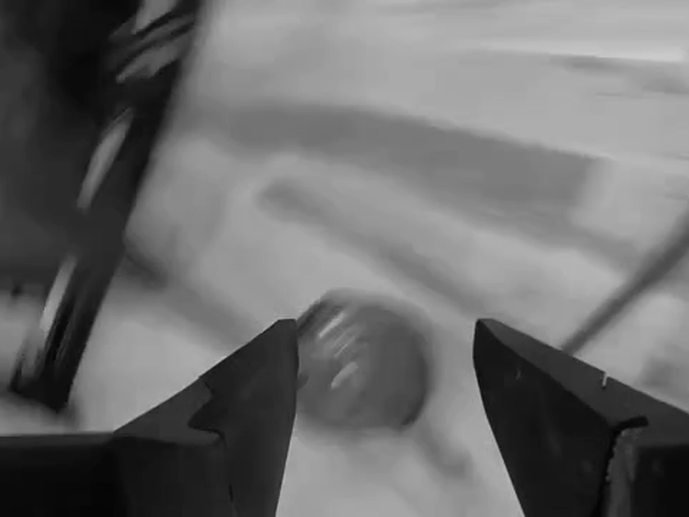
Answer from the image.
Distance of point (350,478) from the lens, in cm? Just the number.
25.5

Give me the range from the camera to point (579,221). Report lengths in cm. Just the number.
20.6

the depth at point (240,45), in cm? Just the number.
46.6

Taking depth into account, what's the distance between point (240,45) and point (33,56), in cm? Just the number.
18.4

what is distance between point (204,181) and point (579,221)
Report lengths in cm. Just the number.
34.6

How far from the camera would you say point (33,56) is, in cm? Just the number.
41.6

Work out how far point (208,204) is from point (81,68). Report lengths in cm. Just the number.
18.3

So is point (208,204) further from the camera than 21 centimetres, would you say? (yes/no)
Yes.

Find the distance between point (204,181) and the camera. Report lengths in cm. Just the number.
44.9

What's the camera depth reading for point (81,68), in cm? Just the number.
44.4

